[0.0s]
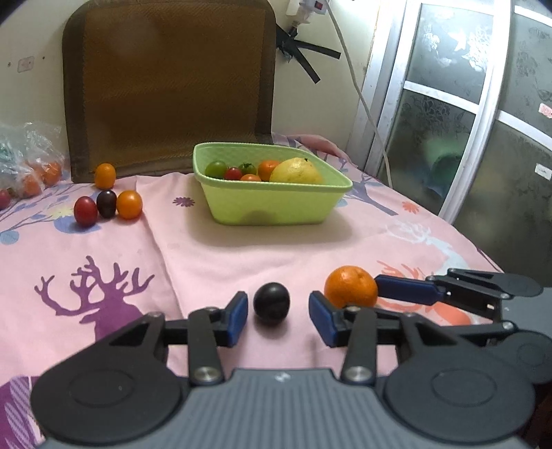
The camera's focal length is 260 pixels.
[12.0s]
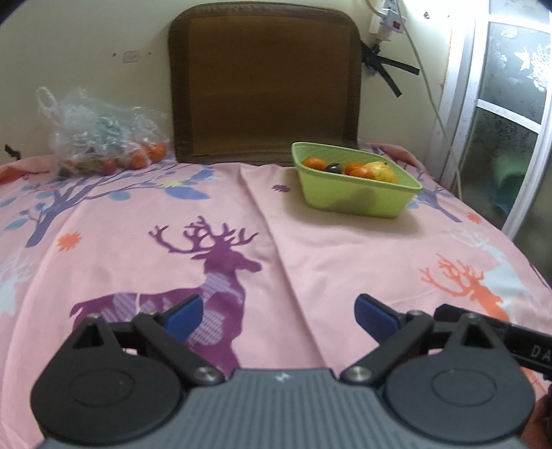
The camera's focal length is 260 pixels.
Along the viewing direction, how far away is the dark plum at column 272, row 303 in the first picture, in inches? 5.8in
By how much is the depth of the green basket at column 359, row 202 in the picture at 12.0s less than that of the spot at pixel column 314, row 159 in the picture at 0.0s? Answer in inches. 2.3in
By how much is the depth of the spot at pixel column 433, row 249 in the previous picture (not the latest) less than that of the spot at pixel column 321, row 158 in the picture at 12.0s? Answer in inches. 4.9in
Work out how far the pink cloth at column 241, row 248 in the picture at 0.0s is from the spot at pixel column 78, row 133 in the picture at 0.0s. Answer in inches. 13.8in
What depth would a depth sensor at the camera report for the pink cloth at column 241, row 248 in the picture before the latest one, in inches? 8.8in
